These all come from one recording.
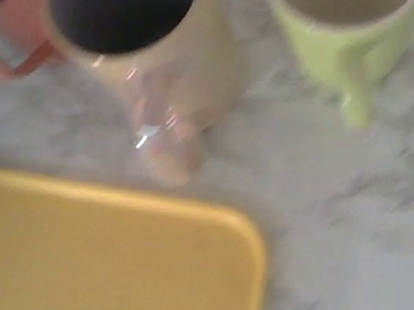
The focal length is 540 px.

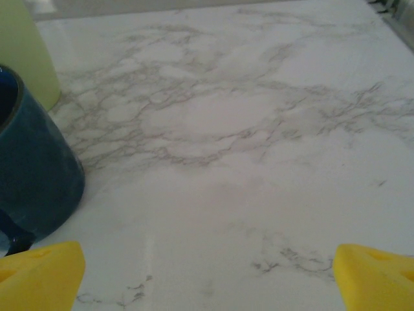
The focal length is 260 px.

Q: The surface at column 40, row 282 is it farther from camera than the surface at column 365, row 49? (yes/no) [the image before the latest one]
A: Yes
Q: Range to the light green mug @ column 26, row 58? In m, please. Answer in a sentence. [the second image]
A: From the lens, the light green mug @ column 26, row 58 is about 0.200 m away.
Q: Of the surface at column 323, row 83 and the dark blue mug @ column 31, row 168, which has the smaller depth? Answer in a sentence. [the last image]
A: Of the surface at column 323, row 83 and the dark blue mug @ column 31, row 168, the one in front from the camera's view is the dark blue mug @ column 31, row 168.
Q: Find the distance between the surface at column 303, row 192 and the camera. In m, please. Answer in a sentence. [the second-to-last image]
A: The distance from the camera to the surface at column 303, row 192 comes out to 0.333 m.
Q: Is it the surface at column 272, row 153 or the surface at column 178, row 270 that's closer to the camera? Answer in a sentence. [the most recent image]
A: In the depth comparison of the surface at column 272, row 153 and the surface at column 178, row 270, the closer one is the surface at column 178, row 270.
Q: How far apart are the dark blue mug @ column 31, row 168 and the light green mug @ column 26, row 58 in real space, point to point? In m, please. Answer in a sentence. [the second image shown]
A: Going straight from the dark blue mug @ column 31, row 168 to the light green mug @ column 26, row 58 covers 0.117 m.
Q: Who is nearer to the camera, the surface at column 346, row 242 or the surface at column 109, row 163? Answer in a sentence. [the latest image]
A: Of the surface at column 346, row 242 and the surface at column 109, row 163, the camera is closer to the surface at column 346, row 242.
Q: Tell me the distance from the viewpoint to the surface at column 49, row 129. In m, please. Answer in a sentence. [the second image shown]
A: Looking through the camera, the surface at column 49, row 129 is about 0.149 m away.
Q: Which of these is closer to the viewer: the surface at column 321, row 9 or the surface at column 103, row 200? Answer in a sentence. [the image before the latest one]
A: The surface at column 321, row 9 and the surface at column 103, row 200 differ in depth, and the closer of them is the surface at column 321, row 9.
